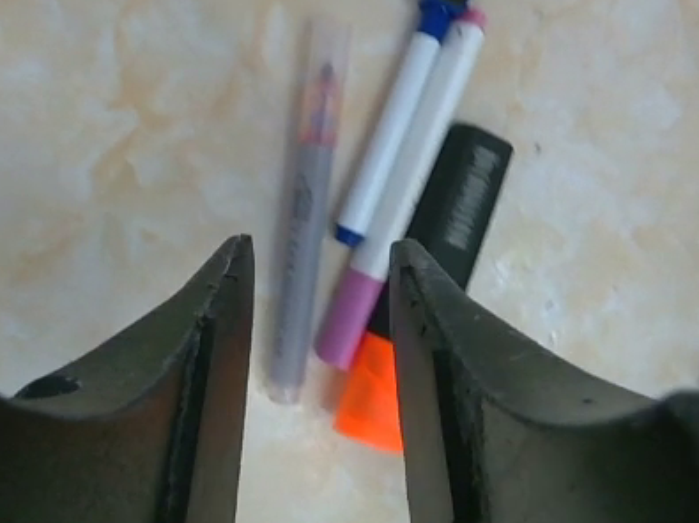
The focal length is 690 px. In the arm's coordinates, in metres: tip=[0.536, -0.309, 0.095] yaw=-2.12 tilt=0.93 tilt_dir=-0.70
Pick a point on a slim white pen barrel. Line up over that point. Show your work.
Slim white pen barrel: at (459, 53)
Going straight down, the gripper lands at: (287, 240)
Offset right in the picture ≈ 0.054 m
Offset up in the picture ≈ 0.059 m
Picture right, in the arm's axes = (cos(yaw), sin(yaw)) = (cos(-2.12), sin(-2.12)) = (-0.522, -0.853)
Picture up, in the arm's axes = (-sin(yaw), cos(yaw)) = (0.853, -0.522)
Move = offset right × picture right + offset up × picture up = 0.054 × (-0.522, -0.853) + 0.059 × (0.853, -0.522) = (0.022, -0.077) m
Target = tip + move = (0.536, -0.309) + (0.022, -0.077) = (0.558, -0.386) m
Distance to move = √(0.022² + (-0.077)²) = 0.080 m
Lined up before moving (within 0.02 m)? 0.080 ≥ 0.02, so no
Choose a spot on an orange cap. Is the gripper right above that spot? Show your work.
Orange cap: at (368, 407)
Going straight down, the gripper lands at: (287, 240)
Offset right in the picture ≈ 0.024 m
Offset up in the picture ≈ -0.051 m
Picture right, in the arm's axes = (cos(yaw), sin(yaw)) = (cos(-2.12), sin(-2.12)) = (-0.522, -0.853)
Picture up, in the arm's axes = (-sin(yaw), cos(yaw)) = (0.853, -0.522)
Move = offset right × picture right + offset up × picture up = 0.024 × (-0.522, -0.853) + (-0.051) × (0.853, -0.522) = (-0.056, 0.006) m
Target = tip + move = (0.536, -0.309) + (-0.056, 0.006) = (0.480, -0.303) m
Distance to move = √((-0.056)² + 0.006²) = 0.056 m
Lined up (within 0.02 m)? 0.056 ≥ 0.02, so no
